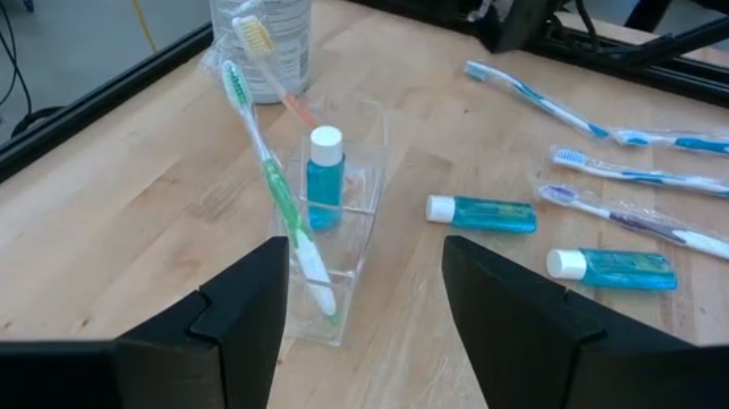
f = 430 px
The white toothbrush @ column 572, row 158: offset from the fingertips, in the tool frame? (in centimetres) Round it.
right 24 centimetres / down 8 centimetres / forward 32 centimetres

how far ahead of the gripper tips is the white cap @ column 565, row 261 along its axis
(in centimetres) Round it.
about 19 centimetres

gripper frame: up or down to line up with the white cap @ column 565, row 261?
down

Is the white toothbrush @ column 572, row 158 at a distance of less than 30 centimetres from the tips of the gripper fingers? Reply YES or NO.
NO

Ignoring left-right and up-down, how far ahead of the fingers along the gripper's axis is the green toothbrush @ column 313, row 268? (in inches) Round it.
about 6 inches

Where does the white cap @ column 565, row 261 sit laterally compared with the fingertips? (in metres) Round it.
right 0.18 metres

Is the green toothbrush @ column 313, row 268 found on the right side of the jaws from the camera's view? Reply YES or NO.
NO

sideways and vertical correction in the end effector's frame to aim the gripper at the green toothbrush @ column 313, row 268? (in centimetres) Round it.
left 2 centimetres / down 10 centimetres

